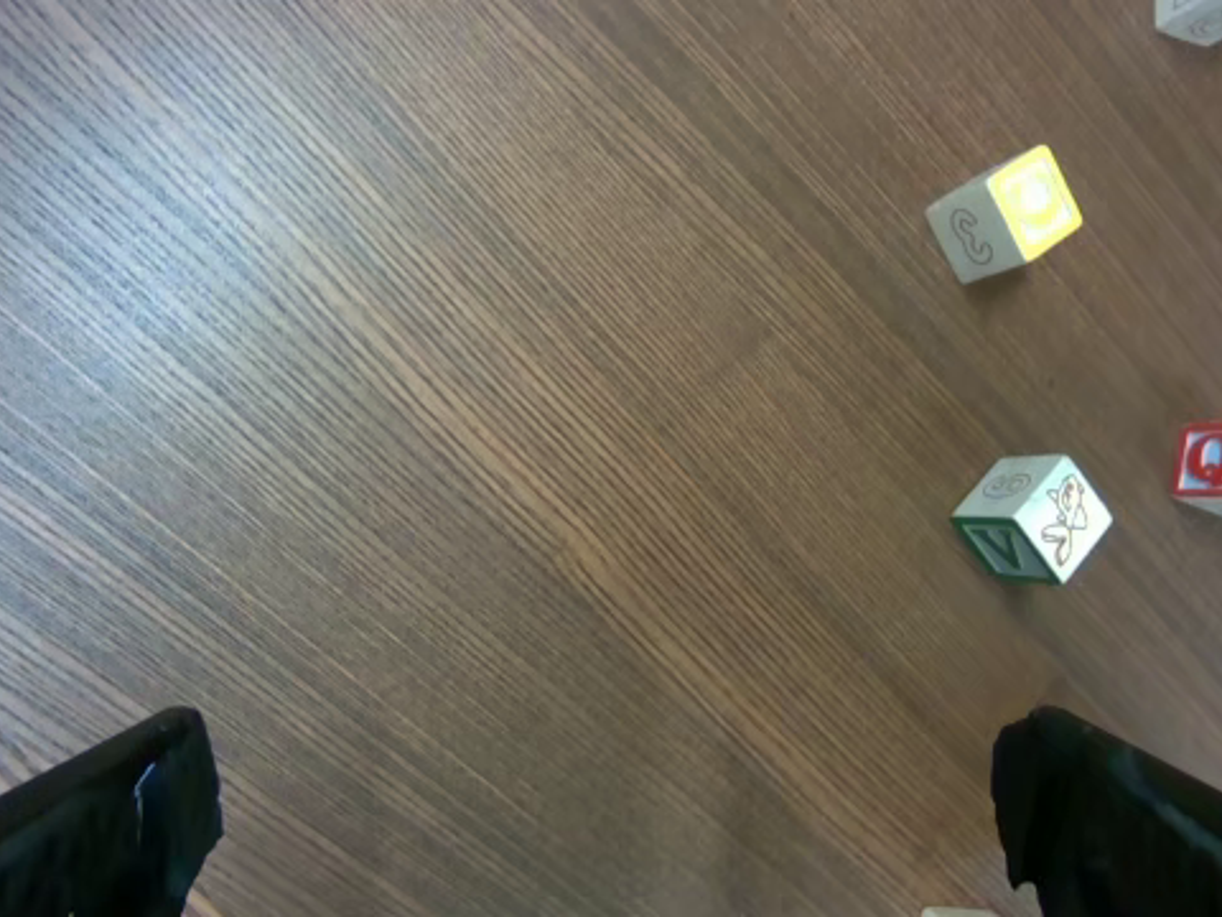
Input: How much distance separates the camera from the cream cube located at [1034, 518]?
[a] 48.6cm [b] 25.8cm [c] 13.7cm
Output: [b]
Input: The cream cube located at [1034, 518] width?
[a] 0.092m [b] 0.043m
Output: [b]
